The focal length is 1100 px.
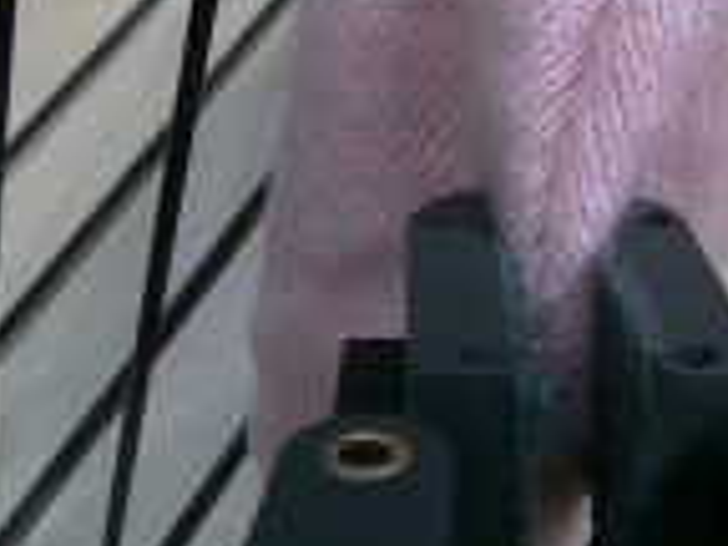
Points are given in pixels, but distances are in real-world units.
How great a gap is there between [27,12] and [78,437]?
0.131m

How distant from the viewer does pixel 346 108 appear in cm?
11.8

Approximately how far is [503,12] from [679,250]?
1.03 inches

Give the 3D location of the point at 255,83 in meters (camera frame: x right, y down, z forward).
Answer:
(-0.029, -0.053, 0.303)

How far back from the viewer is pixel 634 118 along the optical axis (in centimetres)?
9.2

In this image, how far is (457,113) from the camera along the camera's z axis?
112 millimetres

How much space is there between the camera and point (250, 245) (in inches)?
11.04

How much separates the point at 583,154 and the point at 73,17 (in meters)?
0.252

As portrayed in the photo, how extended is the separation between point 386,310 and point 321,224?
13mm

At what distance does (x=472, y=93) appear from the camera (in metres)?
0.104

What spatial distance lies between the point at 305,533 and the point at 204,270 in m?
0.214

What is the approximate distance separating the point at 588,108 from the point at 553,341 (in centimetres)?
2.1

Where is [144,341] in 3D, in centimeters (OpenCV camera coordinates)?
(-3.4, 1.1, 17.8)

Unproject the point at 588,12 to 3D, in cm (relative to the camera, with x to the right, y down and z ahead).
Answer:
(1.9, -2.2, 8.9)

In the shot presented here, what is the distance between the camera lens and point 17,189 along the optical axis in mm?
289

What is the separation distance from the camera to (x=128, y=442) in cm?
19.1

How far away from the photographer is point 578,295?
3.79 inches

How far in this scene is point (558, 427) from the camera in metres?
0.098
